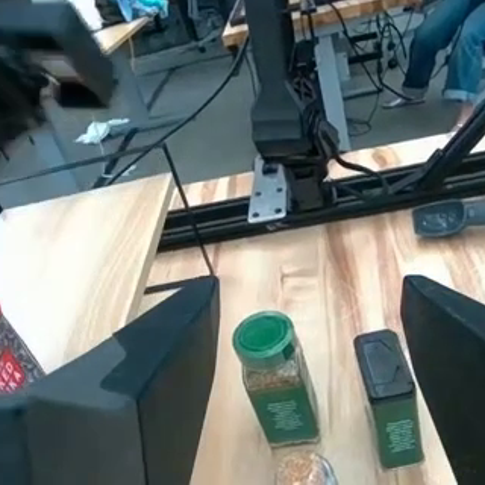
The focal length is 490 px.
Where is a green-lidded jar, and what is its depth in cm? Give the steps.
Pixel: (267, 349)
Opposite edges: (246, 389), (306, 371)
Size in pixels = √((306 − 246)² + (389 − 371)²) = 63 px
Real size ≈ 4.4 cm
Depth = focal length × real size ÷ size in pixels = 490 × 4.4 ÷ 63 = 34.2 cm
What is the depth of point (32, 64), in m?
0.198
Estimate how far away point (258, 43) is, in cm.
52.5
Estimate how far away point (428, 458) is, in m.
0.354
